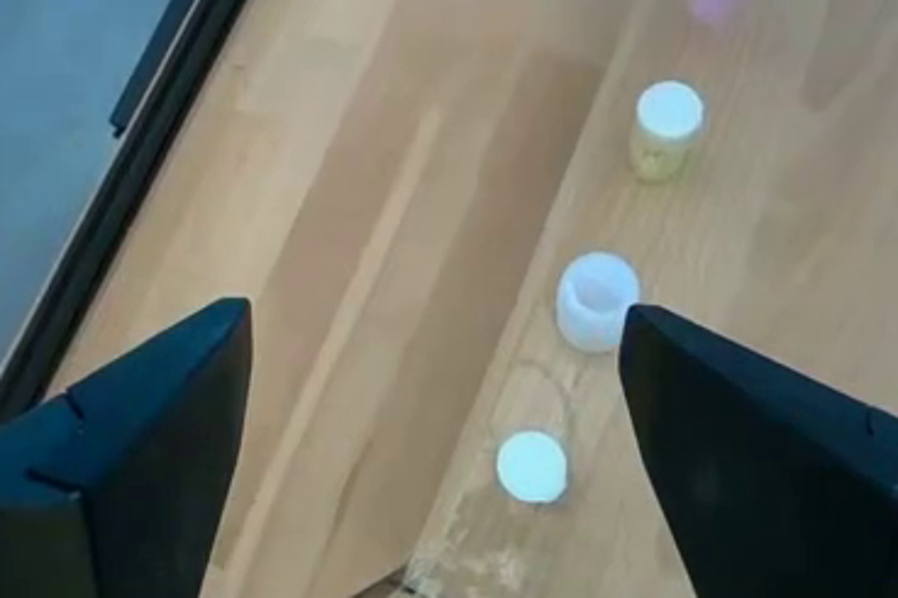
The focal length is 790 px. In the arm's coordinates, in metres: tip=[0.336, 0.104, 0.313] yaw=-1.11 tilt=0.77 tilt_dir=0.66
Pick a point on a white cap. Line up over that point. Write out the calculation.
White cap: pixel (533, 457)
Spot straight below the gripper: (502, 470)
Error right in the picture: about 0.011 m
Error up in the picture: about 0.005 m
Picture right, in the arm's axes = (cos(yaw), sin(yaw)) = (cos(-1.11), sin(-1.11)) = (0.445, -0.896)
Picture up, in the arm's axes = (-sin(yaw), cos(yaw)) = (0.896, 0.445)
Move = error right * picture right + error up * picture up = 0.011 * (0.445, -0.896) + 0.005 * (0.896, 0.445) = (0.009, -0.008) m
Target = tip + move = (0.336, 0.104) + (0.009, -0.008) = (0.345, 0.096) m
Distance to move = sqrt(0.009^2 + (-0.008)^2) = 0.012 m
Lined up to begin with (within 0.02 m)? 0.012 < 0.02, so yes
